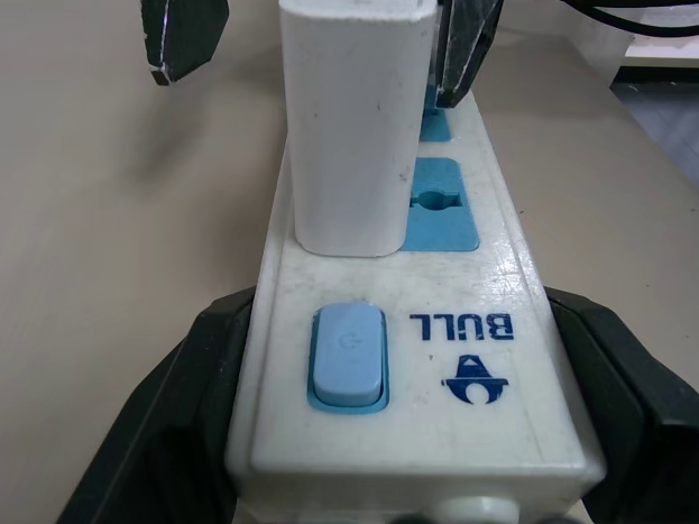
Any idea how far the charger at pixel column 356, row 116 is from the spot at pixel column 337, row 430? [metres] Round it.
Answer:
0.05 m
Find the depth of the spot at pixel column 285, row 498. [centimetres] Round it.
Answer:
7 cm
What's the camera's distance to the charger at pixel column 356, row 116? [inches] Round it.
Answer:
3 in
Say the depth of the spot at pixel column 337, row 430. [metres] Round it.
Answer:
0.07 m
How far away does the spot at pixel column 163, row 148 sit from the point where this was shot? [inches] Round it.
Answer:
7 in
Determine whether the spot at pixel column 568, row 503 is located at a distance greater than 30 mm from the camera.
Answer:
Yes
